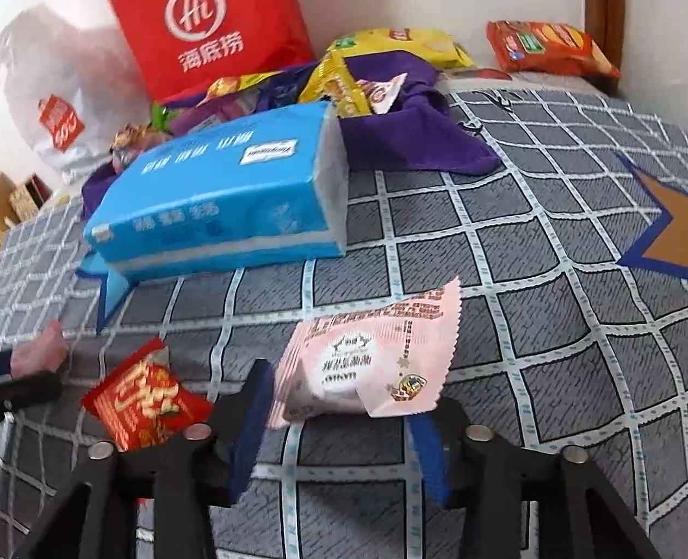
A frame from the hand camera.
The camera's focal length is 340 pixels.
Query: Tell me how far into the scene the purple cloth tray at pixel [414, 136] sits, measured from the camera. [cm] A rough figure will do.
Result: 20 centimeters or so.
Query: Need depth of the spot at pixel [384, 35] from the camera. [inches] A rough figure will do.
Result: Close to 14 inches.
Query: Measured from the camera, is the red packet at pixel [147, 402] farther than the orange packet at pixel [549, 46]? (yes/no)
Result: no
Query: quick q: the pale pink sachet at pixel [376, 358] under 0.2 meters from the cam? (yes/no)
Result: yes
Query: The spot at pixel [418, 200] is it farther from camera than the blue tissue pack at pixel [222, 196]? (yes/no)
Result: yes
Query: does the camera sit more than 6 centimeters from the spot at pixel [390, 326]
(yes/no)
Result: yes
